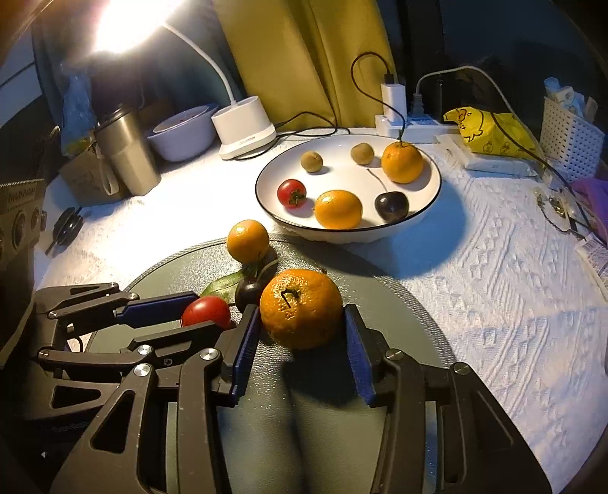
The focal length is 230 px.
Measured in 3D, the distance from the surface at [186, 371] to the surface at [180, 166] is 16.7 inches.
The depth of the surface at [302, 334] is 4.0 inches.
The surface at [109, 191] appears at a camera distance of 11.9 inches.
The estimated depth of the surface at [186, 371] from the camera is 2.5 inches.
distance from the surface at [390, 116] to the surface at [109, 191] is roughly 18.9 inches
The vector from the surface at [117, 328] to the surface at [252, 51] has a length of 16.7 inches.
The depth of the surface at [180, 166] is 15.2 inches.
